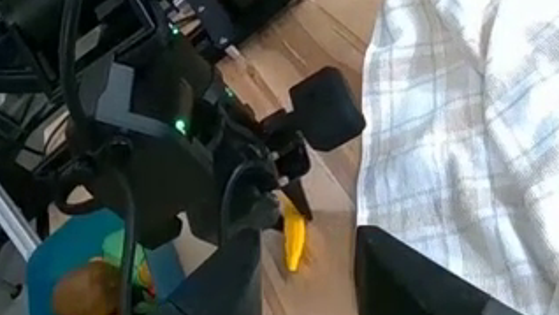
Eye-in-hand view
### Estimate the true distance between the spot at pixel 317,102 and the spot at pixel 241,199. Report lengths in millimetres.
95 millimetres

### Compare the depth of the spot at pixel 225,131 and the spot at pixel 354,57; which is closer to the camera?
The spot at pixel 225,131

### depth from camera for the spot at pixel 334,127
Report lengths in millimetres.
377 millimetres

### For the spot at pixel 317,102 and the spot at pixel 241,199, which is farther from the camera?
The spot at pixel 317,102

